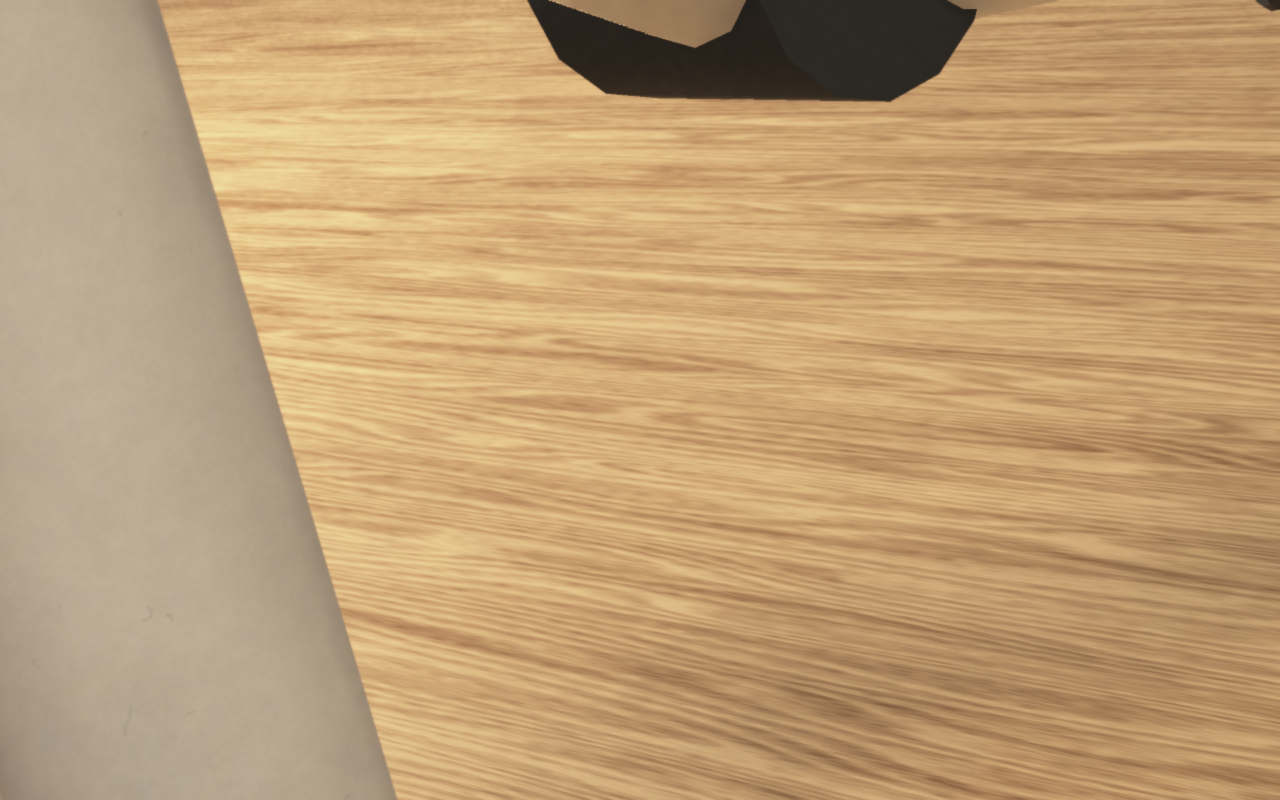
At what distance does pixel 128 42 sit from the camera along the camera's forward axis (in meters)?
0.401

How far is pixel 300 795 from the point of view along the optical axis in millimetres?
427

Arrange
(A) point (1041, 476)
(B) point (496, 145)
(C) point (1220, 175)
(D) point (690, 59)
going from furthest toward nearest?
(B) point (496, 145) > (C) point (1220, 175) > (A) point (1041, 476) > (D) point (690, 59)

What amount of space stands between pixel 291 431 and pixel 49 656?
945 millimetres

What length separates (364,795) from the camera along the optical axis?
0.438 metres

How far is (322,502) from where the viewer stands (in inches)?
49.41

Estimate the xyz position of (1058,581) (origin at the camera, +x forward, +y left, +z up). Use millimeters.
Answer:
(984, -139, -60)

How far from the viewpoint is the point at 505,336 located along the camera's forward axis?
54.89 inches

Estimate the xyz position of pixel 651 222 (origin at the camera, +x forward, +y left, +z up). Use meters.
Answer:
(1.499, -0.006, 0.090)

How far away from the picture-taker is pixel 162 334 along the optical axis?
0.405m

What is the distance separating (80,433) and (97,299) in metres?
0.019

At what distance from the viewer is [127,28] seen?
15.80 inches

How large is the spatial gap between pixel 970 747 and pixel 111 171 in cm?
54.3

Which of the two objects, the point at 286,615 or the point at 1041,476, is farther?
the point at 1041,476

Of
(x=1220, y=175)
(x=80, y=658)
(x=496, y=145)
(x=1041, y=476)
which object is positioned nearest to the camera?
(x=80, y=658)

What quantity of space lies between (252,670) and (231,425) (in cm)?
3.5

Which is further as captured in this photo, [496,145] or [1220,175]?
[496,145]

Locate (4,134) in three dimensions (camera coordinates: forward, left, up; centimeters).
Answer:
(38.9, 8.4, 3.5)

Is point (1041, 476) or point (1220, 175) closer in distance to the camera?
point (1041, 476)

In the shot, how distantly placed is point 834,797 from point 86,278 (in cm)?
52.8

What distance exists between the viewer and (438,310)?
146.2 cm

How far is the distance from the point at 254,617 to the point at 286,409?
97.3cm

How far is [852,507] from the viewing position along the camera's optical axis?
1090mm
